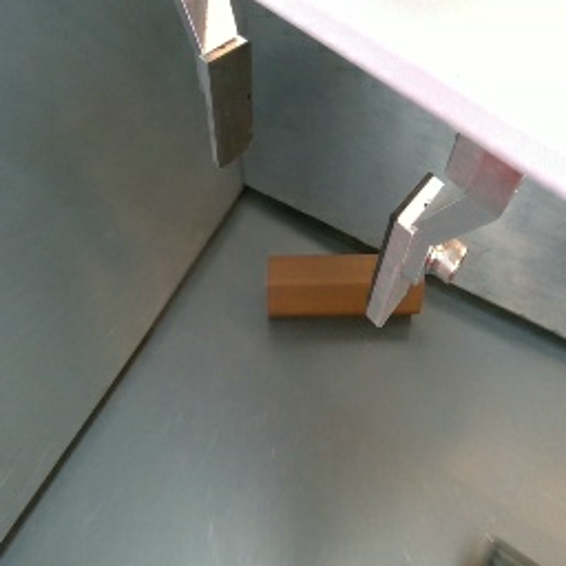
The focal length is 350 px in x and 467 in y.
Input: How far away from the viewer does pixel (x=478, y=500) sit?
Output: 7.3 inches
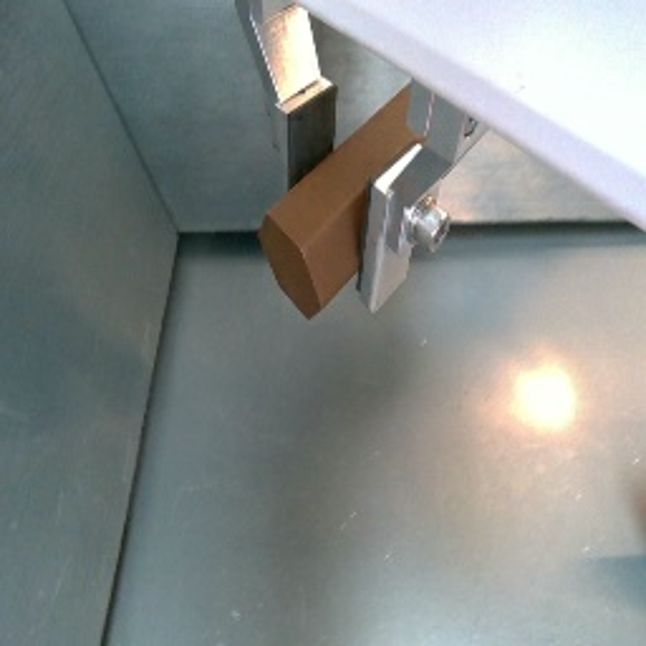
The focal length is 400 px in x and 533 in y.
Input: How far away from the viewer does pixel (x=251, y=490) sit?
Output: 6.4 inches
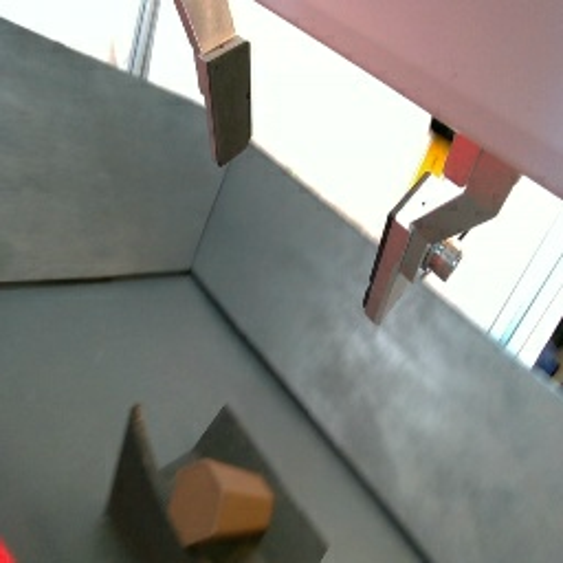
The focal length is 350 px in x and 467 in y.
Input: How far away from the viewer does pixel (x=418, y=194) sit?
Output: 4.2 inches
